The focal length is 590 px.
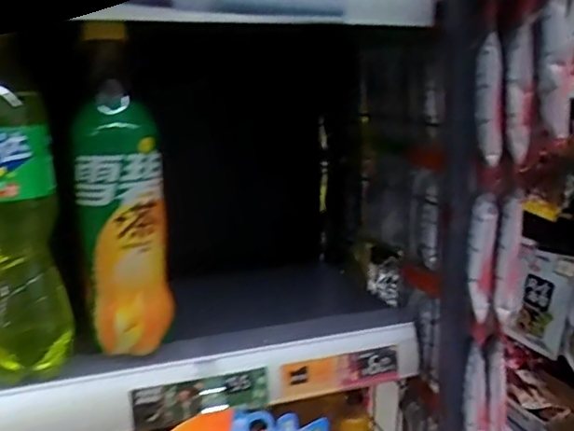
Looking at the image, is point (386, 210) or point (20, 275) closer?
point (20, 275)

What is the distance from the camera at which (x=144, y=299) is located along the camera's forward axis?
1.416 ft

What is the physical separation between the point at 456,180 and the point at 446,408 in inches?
7.84

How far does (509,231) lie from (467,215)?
32 millimetres

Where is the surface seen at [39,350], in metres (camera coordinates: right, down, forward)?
(-0.173, 0.094, 0.412)

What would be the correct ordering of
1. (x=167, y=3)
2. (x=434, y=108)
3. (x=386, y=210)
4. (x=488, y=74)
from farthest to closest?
1. (x=386, y=210)
2. (x=434, y=108)
3. (x=488, y=74)
4. (x=167, y=3)

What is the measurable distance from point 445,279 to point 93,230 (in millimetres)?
272

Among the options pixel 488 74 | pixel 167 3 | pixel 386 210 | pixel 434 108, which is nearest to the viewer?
pixel 167 3

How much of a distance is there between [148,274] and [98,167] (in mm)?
84

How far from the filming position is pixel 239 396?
0.440 m

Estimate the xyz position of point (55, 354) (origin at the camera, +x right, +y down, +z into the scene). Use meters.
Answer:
(-0.163, 0.098, 0.417)

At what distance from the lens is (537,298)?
193.3 centimetres

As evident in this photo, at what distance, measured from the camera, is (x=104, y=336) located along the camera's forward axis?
1.412 ft

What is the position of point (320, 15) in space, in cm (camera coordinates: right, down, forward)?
(2.3, -13.8, 40.9)

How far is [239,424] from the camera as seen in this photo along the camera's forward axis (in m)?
0.371

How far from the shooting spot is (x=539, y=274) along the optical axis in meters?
1.914

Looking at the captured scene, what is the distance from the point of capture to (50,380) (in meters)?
0.417

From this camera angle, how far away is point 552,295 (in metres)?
1.870

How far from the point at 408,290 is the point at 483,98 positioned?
0.246m

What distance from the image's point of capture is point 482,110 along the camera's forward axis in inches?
16.72

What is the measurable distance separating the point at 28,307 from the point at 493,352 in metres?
0.343

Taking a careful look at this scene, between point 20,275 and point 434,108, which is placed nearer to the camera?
point 20,275

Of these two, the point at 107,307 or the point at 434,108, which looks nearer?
the point at 107,307
